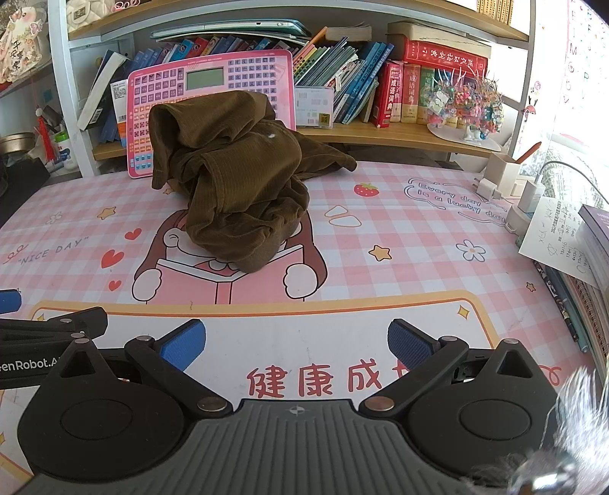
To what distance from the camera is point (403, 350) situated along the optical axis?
110 mm

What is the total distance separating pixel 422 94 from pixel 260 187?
19.12 inches

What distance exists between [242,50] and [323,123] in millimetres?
210

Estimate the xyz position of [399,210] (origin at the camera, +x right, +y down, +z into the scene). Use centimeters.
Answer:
(14.1, -5.9, 36.3)

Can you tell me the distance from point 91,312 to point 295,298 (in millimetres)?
172

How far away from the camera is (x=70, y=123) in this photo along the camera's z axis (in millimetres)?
396

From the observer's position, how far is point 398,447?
4.2 cm

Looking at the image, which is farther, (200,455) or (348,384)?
(348,384)

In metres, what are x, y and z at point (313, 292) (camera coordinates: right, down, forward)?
(0.017, 0.035, 0.260)

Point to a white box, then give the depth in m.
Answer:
(510, 179), 0.381 m

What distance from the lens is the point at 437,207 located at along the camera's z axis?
0.371 m

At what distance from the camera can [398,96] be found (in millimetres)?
499

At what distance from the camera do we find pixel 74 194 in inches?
16.95

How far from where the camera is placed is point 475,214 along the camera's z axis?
0.362 meters

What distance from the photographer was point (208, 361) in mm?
206

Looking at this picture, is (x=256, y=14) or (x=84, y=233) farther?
(x=256, y=14)

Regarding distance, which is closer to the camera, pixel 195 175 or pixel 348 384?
pixel 348 384

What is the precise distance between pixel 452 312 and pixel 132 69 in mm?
677
